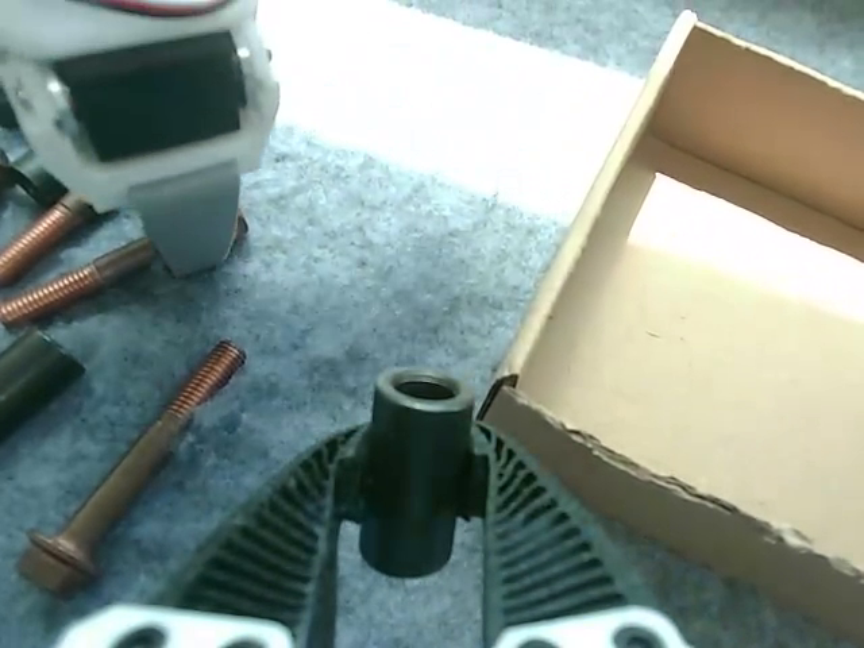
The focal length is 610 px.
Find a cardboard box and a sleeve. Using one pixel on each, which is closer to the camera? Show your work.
Cardboard box: at (635, 493), depth: about 14.4 cm
Sleeve: at (408, 519), depth: about 10.7 cm
Compare the depths: 10.7 < 14.4
Closer: sleeve
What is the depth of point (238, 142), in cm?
14.0
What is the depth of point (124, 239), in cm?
19.8
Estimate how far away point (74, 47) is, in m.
0.11
